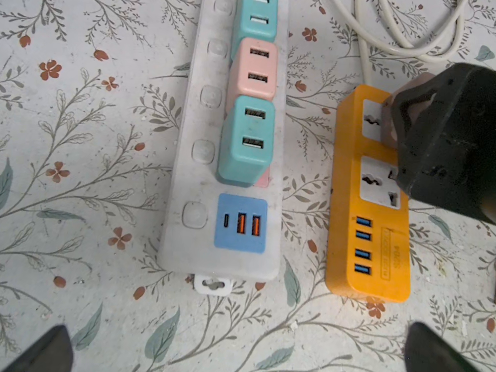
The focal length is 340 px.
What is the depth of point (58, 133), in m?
0.245
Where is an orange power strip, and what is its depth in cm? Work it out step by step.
Location: (368, 246)
Edges: (368, 86), (368, 300)
Size in pixels = 300 − 86 = 214 px
Real size ≈ 15.7 cm
Depth = focal length × real size ÷ size in pixels = 340 × 15.7 ÷ 214 = 24.9 cm
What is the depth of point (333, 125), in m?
0.303
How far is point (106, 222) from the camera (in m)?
0.230
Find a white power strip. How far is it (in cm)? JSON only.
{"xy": [188, 252], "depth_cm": 20.7}
